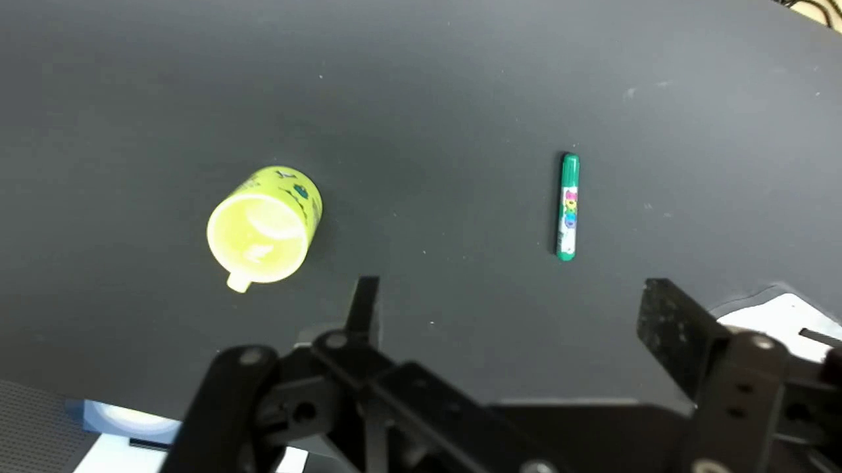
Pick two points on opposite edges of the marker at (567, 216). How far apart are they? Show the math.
True size: about 11.8 cm
Edge pixels: (565, 260), (572, 153)
Size in pixels = sqrt((572 - 565)^2 + (260 - 153)^2) = 107 px
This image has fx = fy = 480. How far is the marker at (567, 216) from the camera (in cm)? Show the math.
Depth = focal length * true size / size in pixels = 480 * 11.8 / 107 = 52.9 cm
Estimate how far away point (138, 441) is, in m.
1.017
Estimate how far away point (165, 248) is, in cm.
53.2
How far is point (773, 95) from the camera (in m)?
0.491
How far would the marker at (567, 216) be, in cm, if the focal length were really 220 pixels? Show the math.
Depth = focal length * true size / size in pixels = 220 * 11.8 / 107 = 24.3 cm
